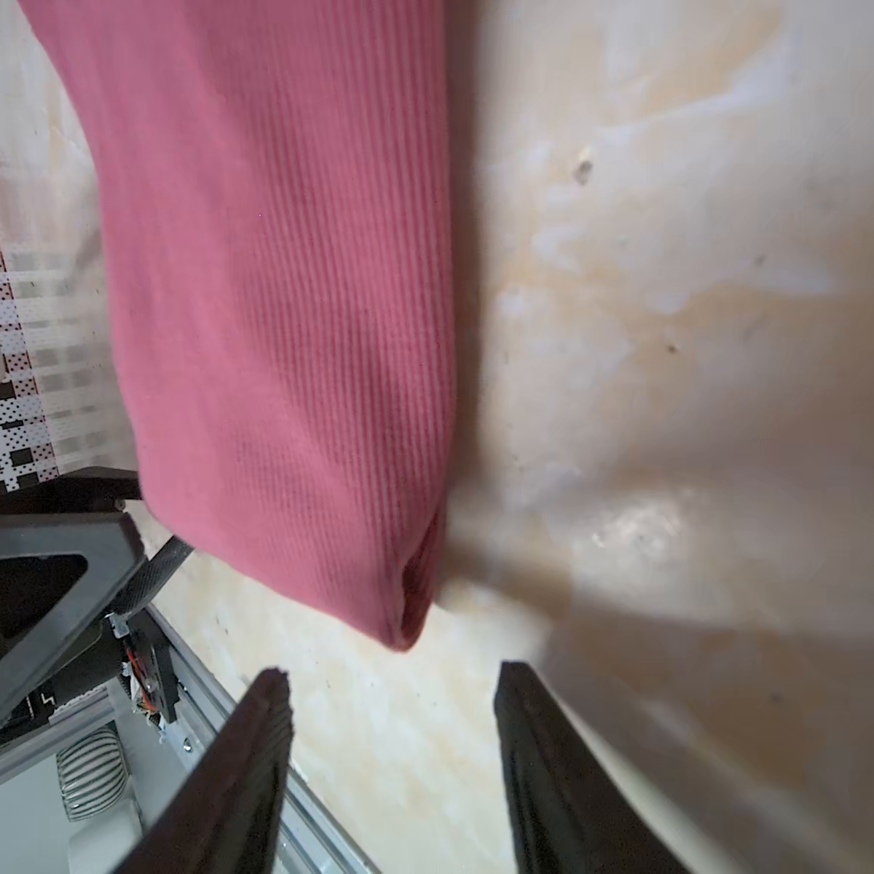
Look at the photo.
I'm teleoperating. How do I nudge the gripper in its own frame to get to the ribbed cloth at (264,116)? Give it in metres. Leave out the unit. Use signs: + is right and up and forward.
[-0.020, 0.094, 0.033]
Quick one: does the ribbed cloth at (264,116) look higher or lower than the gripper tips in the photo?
Higher.
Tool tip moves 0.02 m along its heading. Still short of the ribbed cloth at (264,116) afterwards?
Yes.
